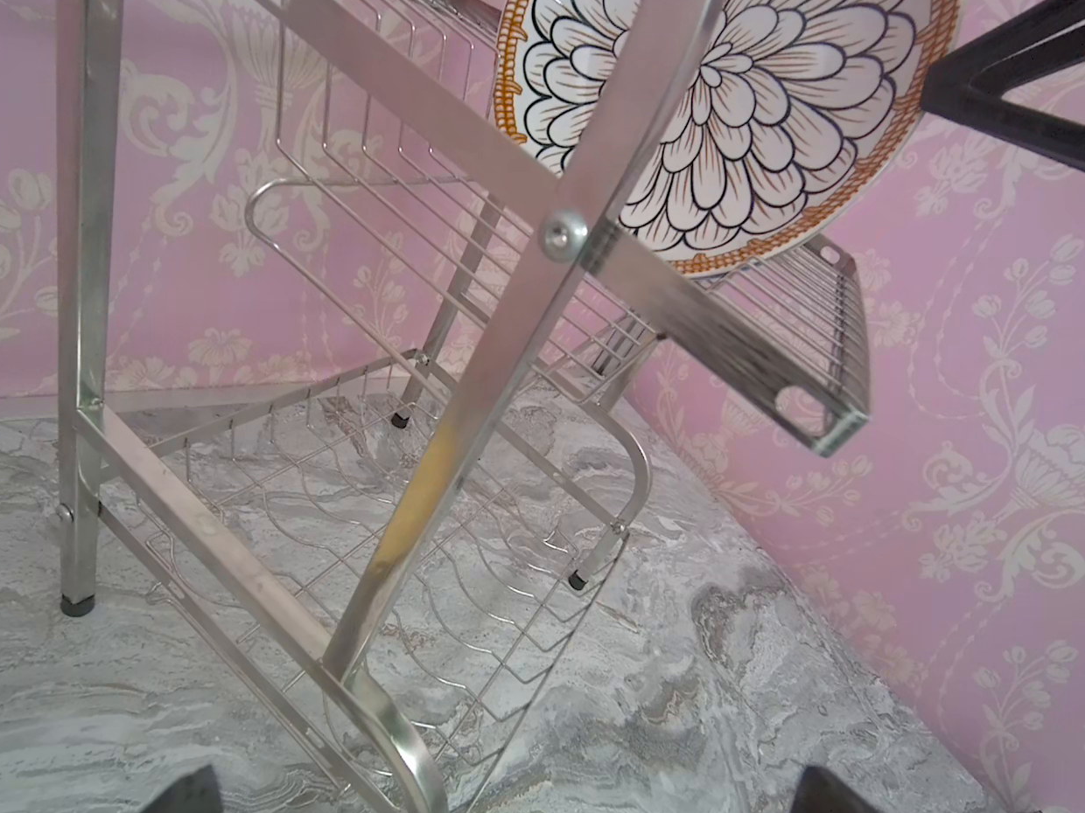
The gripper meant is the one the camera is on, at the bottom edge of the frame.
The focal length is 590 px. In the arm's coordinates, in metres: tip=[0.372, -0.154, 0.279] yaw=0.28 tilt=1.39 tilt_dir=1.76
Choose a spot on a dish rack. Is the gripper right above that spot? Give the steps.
Dish rack: pixel (339, 526)
Going straight down, the gripper lands: below the image
Offset right in the image ≈ -0.011 m
Offset up in the image ≈ 0.301 m
Image right, in the arm's axes = (cos(yaw), sin(yaw)) = (cos(0.28), sin(0.28)) = (0.961, 0.276)
Image up, in the arm's axes = (-sin(yaw), cos(yaw)) = (-0.276, 0.961)
Move = offset right × image right + offset up × image up = -0.011 × (0.961, 0.276) + 0.301 × (-0.276, 0.961) = (-0.094, 0.286) m
New position = tip + move = (0.372, -0.154) + (-0.094, 0.286) = (0.278, 0.132) m
Distance to move = √((-0.094)² + 0.286²) = 0.301 m
Lined up (within 0.02 m)? 0.301 ≥ 0.02, so no
